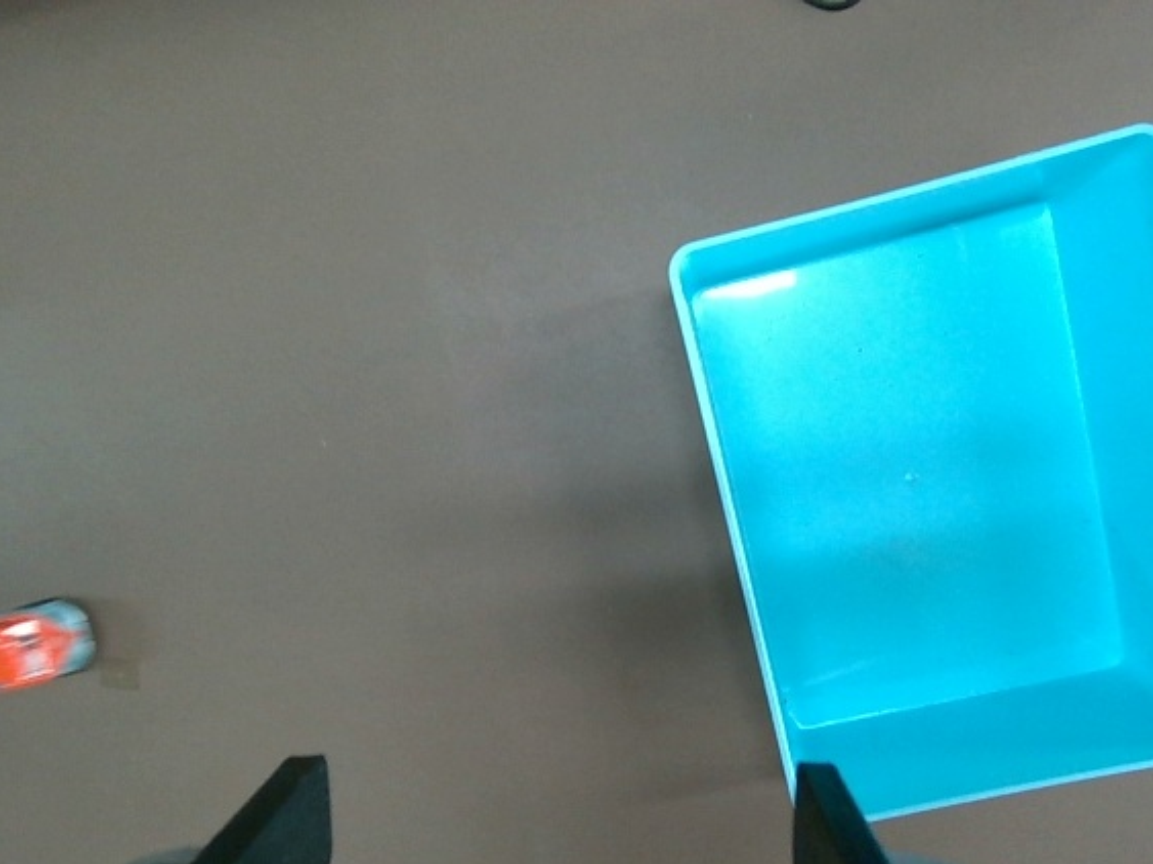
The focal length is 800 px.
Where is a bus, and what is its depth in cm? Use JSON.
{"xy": [23, 650], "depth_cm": 51.0}
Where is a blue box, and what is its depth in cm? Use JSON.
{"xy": [945, 471], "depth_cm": 49.2}
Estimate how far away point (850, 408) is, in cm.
49.1
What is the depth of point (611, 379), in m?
0.50
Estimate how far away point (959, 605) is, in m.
0.50
